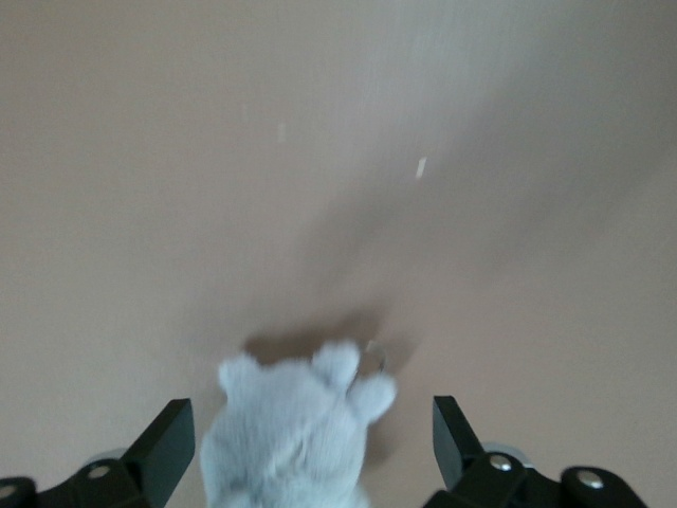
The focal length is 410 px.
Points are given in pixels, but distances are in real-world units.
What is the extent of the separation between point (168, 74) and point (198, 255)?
10.9cm

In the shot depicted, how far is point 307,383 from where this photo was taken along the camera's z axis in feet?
0.674

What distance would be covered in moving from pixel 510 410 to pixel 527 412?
0.037ft

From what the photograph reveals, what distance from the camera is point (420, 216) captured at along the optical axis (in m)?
0.250

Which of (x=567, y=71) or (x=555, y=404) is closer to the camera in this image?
(x=567, y=71)

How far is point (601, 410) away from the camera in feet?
0.860

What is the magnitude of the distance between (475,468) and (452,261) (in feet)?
0.530

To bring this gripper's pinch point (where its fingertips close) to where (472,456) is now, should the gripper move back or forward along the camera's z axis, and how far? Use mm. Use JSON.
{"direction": "back", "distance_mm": 51}

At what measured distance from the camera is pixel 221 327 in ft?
0.842

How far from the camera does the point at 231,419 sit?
0.647 feet

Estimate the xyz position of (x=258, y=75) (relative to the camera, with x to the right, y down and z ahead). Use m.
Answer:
(-0.049, -0.107, 0.242)

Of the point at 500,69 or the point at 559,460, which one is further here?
the point at 559,460

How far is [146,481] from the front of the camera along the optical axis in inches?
4.46

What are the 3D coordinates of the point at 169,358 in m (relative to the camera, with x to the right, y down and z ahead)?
(-0.109, 0.065, 0.259)

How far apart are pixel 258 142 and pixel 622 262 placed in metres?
0.236

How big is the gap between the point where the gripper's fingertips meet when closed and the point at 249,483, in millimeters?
56

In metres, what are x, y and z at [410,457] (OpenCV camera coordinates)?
(0.046, 0.132, 0.267)

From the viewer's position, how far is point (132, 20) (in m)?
0.239

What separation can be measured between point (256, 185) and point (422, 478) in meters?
0.218

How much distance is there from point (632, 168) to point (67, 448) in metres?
0.399

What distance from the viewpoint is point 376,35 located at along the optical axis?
239 mm

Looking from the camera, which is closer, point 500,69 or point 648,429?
point 500,69

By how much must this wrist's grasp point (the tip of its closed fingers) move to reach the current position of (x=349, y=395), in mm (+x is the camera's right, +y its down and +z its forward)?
(15, 13, 49)

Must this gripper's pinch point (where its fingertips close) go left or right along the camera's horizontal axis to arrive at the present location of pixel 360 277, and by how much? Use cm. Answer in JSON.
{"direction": "right", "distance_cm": 2.3}

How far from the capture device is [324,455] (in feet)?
0.621
